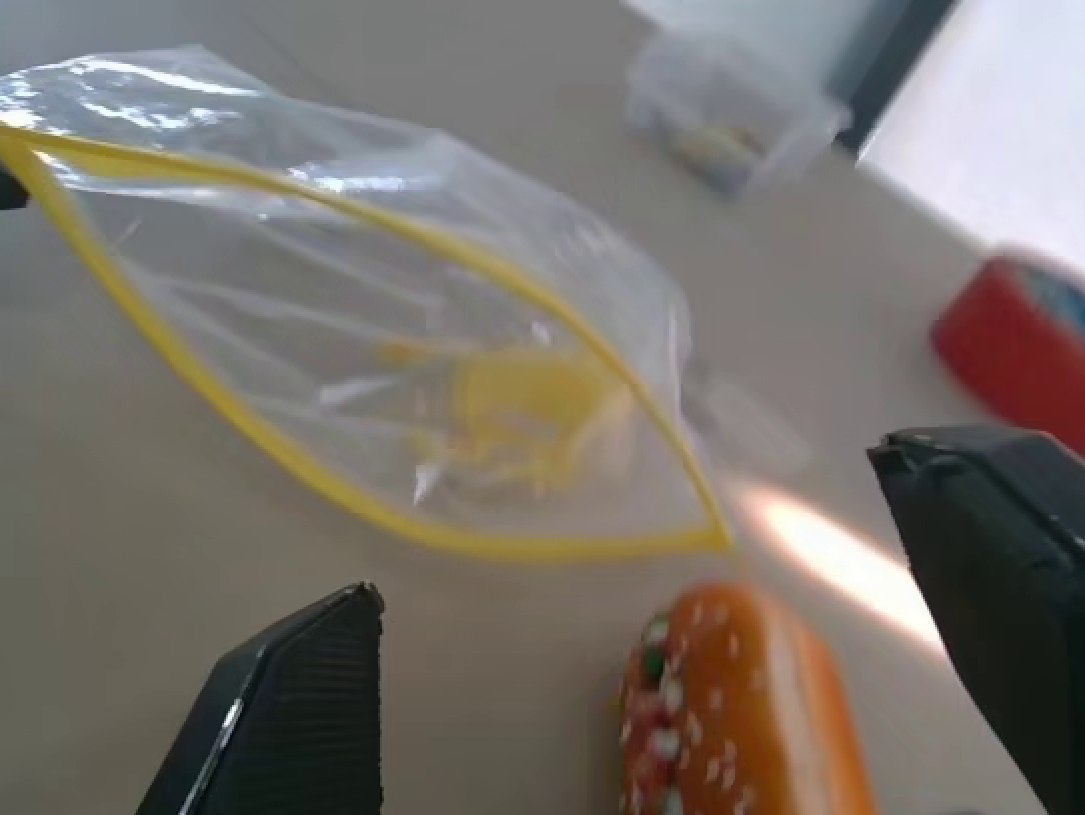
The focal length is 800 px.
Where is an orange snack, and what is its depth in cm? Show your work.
Location: (745, 731)
Opposite edges: (619, 741), (853, 726)
Apparent size = sqrt((853 - 619)**2 + (741 - 726)**2) = 234 px
Real size ~ 5.0 cm
Distance from the camera = focal length * real size / apparent size = 800 * 5.0 / 234 = 17.1 cm
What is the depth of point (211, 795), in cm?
6.6
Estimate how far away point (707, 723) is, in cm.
16.3
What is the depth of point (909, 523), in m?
0.09
